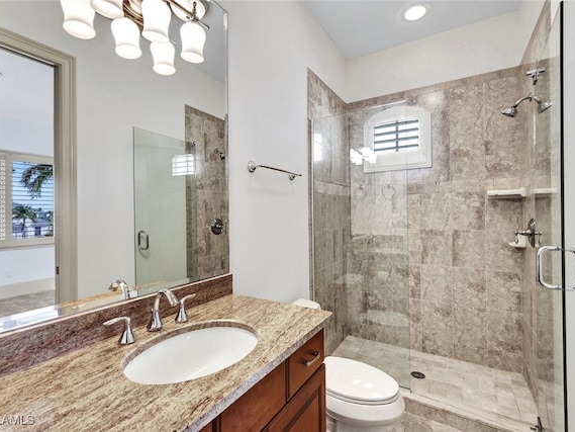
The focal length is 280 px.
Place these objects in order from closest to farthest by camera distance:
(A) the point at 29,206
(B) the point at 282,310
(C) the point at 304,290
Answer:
(A) the point at 29,206 → (B) the point at 282,310 → (C) the point at 304,290

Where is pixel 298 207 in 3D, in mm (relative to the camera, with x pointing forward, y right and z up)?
(2062, 83, 60)

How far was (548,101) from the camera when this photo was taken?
1301mm

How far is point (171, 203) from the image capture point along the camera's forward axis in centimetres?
118

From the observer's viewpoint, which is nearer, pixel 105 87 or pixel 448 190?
pixel 105 87

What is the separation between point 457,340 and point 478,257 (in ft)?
2.42

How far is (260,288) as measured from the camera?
1.63 meters

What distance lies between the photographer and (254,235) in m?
1.59

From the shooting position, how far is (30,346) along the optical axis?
729 mm

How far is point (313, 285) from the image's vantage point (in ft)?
7.34

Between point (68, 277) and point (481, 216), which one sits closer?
point (68, 277)

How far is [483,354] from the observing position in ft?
7.44

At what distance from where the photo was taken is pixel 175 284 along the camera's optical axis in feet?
3.83

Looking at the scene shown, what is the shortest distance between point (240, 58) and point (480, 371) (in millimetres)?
2839

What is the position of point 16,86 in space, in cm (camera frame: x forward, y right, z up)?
(74, -72, 34)

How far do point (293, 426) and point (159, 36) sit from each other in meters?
1.46

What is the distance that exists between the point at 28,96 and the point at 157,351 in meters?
0.83

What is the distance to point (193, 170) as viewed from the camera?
4.15 ft

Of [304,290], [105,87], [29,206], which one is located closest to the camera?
[29,206]

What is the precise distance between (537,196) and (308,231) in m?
1.42

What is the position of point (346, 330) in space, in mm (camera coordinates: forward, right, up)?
(2528, 538, -1048)

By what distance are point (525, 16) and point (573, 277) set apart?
6.36 feet

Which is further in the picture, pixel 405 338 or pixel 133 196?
pixel 405 338
